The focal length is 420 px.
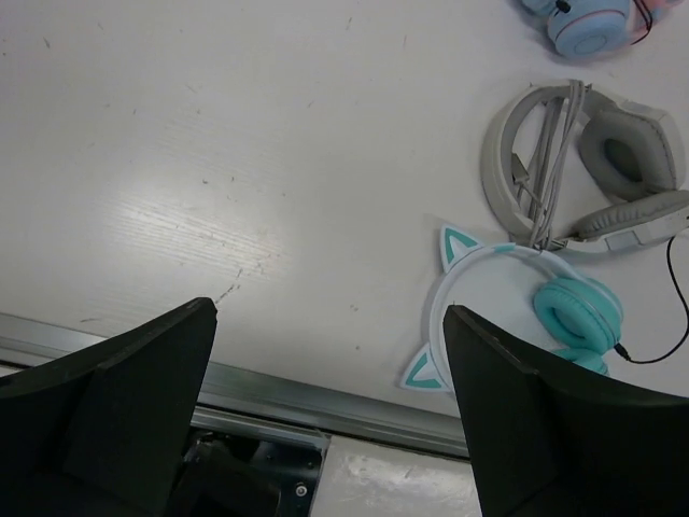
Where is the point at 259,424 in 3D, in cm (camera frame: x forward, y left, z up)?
(39.7, 8.0, -15.3)

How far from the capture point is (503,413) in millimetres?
93

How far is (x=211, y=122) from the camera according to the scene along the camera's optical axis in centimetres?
40.7

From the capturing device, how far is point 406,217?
449mm

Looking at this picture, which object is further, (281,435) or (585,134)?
(585,134)

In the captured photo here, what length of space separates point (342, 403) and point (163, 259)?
222 mm

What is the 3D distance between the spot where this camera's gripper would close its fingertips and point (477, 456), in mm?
66

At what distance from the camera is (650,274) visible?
20.53 inches

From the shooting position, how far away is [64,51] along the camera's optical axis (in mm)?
380

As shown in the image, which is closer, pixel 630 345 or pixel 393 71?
pixel 393 71

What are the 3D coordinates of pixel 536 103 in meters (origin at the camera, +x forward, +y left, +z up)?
(0.467, -0.214, 0.177)

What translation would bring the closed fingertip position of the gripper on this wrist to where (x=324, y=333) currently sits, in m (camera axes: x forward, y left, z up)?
(0.272, 0.014, -0.054)

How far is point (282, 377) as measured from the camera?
0.41m

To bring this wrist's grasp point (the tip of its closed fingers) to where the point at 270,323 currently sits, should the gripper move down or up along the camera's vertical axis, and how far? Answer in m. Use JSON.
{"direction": "down", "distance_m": 0.043}

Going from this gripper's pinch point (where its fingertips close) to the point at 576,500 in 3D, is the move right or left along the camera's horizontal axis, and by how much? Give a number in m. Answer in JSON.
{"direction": "right", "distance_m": 0.044}

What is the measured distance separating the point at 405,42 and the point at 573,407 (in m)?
0.48

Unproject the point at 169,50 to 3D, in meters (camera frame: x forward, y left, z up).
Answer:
(0.402, 0.168, 0.204)

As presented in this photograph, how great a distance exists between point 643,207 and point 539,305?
0.449 feet

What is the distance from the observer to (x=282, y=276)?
415 mm

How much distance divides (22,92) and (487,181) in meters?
0.46

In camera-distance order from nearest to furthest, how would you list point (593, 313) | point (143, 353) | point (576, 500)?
point (576, 500) → point (143, 353) → point (593, 313)

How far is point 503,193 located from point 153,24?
0.39 meters

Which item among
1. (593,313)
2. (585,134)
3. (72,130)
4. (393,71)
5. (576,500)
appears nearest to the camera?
(576,500)

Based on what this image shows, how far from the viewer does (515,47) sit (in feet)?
1.62

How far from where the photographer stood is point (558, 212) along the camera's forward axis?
495 millimetres

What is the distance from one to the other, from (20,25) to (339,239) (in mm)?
344
